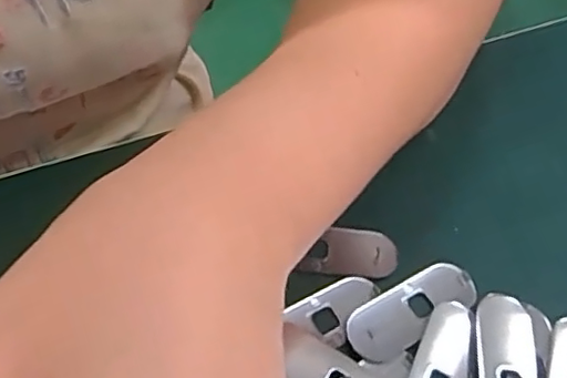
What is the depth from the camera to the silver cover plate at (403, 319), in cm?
22.2
